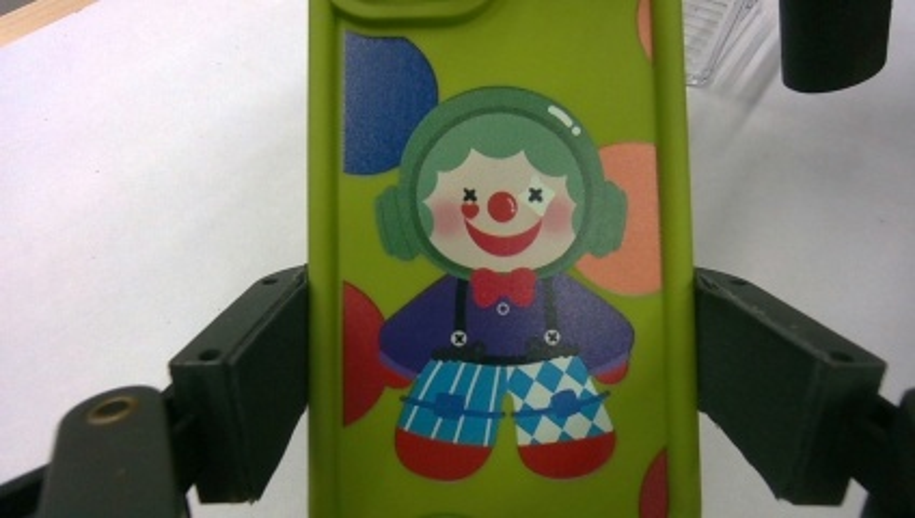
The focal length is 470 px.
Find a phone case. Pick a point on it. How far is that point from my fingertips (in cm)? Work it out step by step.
Where the fingertips would meet: pixel (497, 290), depth ~ 11.4 cm
Phone case: pixel (499, 262), depth ~ 8.5 cm
Ahead = object depth - fingertip depth = 8.5 - 11.4 = -2.9 cm
Right of the fingertips ~ -0.2 cm
Down from the fingertips ~ -0.7 cm
Distance = sqrt(ahead**2 + right**2 + down**2) = sqrt((-2.9)**2 + (-0.2)**2 + (-0.7)**2) = 3.0 cm
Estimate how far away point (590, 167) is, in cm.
8.6
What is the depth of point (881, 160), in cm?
21.3
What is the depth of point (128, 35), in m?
0.286
